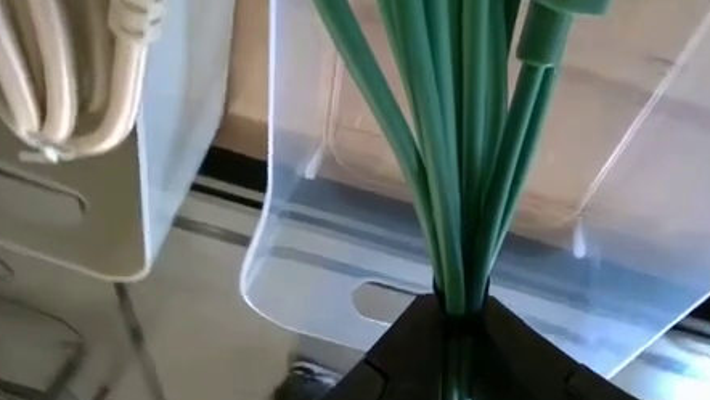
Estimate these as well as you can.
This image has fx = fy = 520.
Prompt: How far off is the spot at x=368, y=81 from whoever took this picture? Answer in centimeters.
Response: Maybe 9.0 centimeters.

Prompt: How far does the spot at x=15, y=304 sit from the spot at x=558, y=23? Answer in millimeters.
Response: About 3225 millimeters apart.

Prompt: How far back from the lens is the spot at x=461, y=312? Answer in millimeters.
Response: About 95 millimeters from the camera.

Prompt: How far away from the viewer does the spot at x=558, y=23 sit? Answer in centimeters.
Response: I'd say 8.1 centimeters.

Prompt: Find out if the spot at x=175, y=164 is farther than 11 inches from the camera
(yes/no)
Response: No.

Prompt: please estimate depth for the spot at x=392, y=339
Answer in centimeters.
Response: Roughly 7.8 centimeters from the viewpoint.

